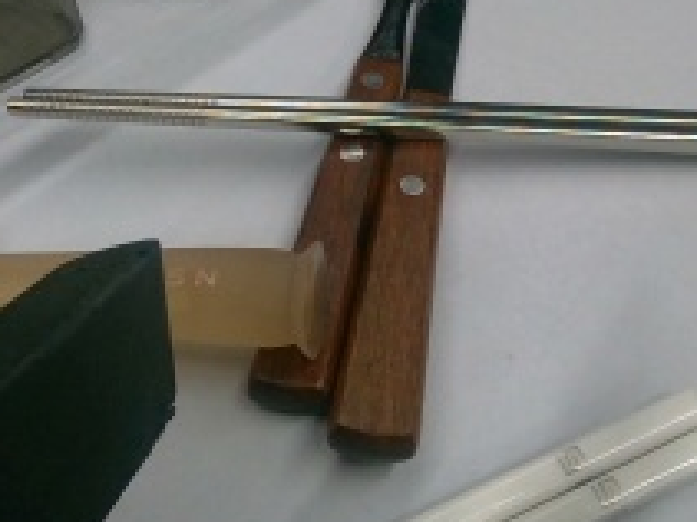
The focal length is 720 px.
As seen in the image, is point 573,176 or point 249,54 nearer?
point 573,176

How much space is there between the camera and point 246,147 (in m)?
0.186

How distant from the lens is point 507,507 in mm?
133

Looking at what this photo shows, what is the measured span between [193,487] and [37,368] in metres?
0.074

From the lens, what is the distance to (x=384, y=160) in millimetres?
174

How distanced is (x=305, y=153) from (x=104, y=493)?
0.118 meters

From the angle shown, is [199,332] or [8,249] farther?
[8,249]

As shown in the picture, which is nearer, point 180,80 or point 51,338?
point 51,338

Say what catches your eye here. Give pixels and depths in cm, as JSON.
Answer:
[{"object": "translucent amber spoon", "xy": [213, 298], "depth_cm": 13.1}]

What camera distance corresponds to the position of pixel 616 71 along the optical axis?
0.689 ft

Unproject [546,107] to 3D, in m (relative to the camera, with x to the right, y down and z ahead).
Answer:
(0.052, -0.040, 0.181)

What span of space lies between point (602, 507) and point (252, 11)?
16.9 centimetres

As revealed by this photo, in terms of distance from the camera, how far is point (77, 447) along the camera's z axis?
0.243 feet

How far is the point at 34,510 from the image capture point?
6.9cm

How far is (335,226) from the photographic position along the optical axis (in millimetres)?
158

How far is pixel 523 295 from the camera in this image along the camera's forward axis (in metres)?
0.161

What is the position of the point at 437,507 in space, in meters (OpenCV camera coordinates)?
(0.017, 0.045, 0.133)

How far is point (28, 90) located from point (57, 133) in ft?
0.043
